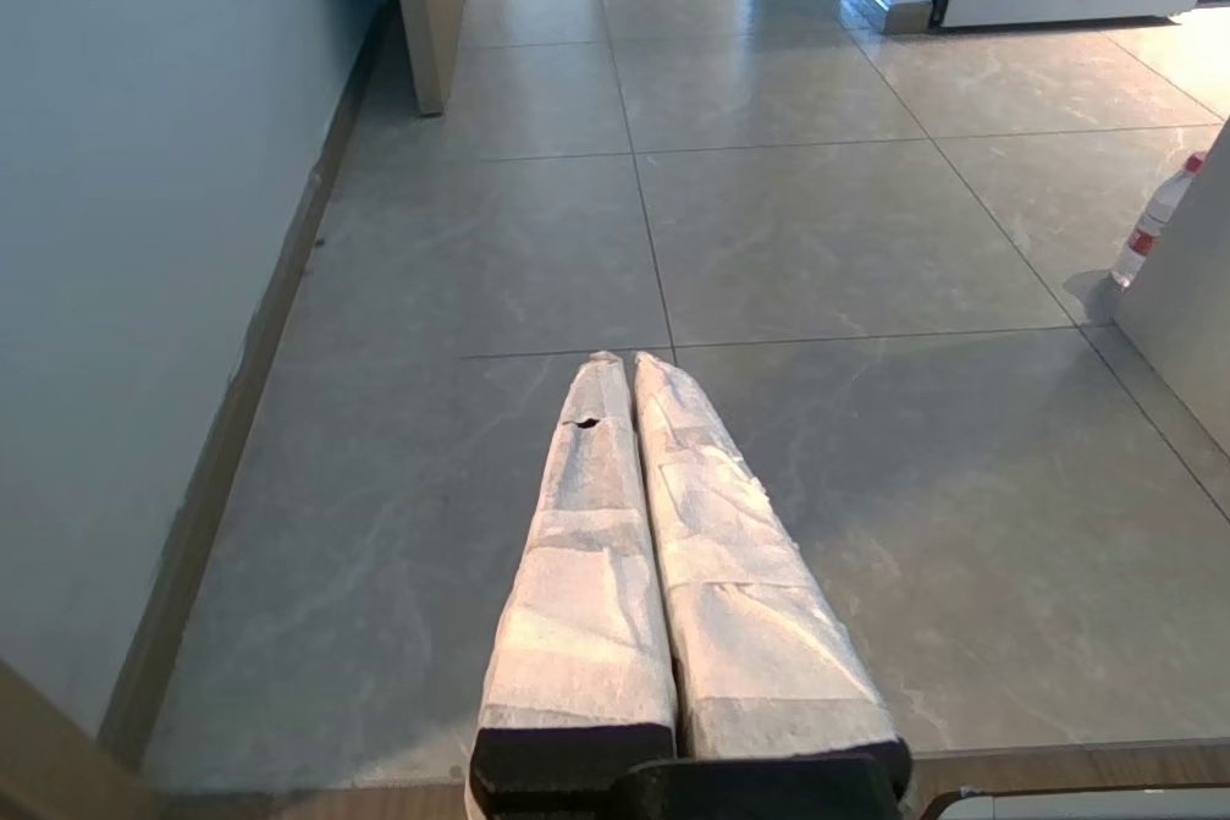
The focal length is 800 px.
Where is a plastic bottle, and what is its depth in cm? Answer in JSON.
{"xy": [1169, 194], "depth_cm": 113.1}
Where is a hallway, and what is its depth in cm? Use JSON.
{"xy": [723, 182], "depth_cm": 151.9}
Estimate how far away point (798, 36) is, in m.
2.027
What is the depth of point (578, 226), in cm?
142.5
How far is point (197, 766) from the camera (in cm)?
76.8
